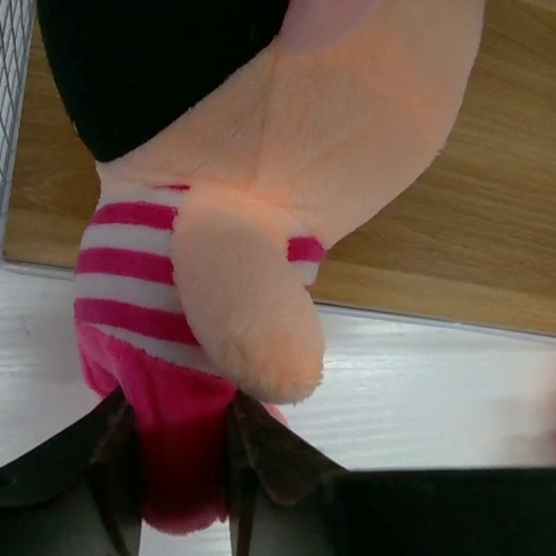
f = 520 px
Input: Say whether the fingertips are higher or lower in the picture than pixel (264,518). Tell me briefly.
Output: The fingertips are higher in the picture.
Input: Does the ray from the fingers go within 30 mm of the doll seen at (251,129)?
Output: No.
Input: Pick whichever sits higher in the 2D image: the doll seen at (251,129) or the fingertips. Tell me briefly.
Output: The doll seen at (251,129) is higher in the 2D image.
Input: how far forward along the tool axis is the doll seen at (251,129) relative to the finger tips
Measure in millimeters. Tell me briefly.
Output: About 12 mm along the axis.
